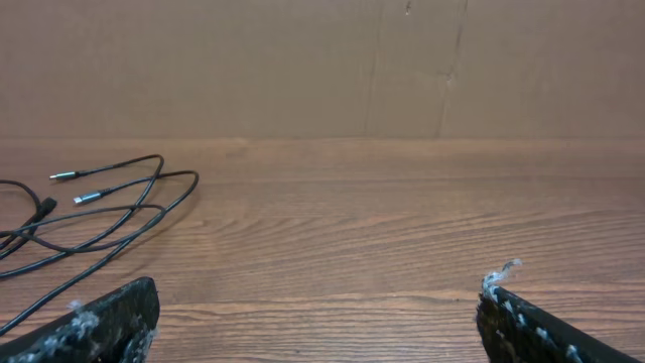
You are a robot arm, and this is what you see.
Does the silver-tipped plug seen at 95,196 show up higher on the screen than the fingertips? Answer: yes
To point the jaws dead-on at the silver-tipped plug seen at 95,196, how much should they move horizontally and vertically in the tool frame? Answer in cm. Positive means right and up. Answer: [-29.7, -12.9]
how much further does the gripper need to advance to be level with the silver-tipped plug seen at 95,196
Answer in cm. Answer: 30.0
